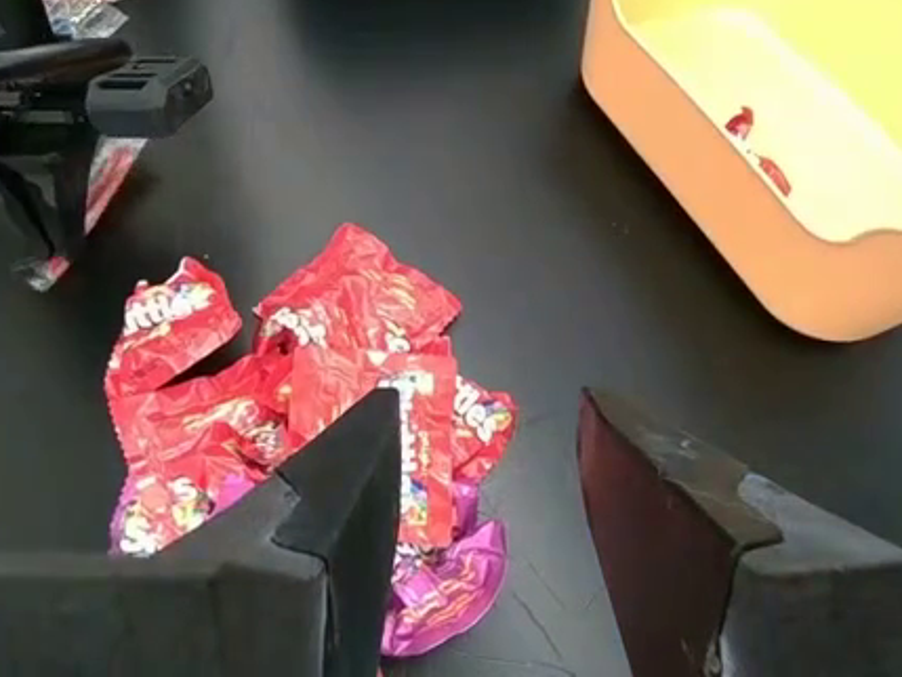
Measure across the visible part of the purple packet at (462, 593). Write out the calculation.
True span ~ 3.2 cm
Edges: (419, 563), (487, 611)
Apparent span = sqrt((487 - 419)**2 + (611 - 563)**2) = 83 px
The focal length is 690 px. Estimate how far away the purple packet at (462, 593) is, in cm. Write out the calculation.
Distance from the camera = focal length * true span / apparent span = 690 * 3.2 / 83 = 26.6 cm
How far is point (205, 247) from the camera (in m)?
0.367
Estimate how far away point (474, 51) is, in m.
0.452
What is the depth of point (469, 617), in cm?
26.3
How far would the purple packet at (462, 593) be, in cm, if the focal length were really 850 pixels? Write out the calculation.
Distance from the camera = focal length * true span / apparent span = 850 * 3.2 / 83 = 32.8 cm
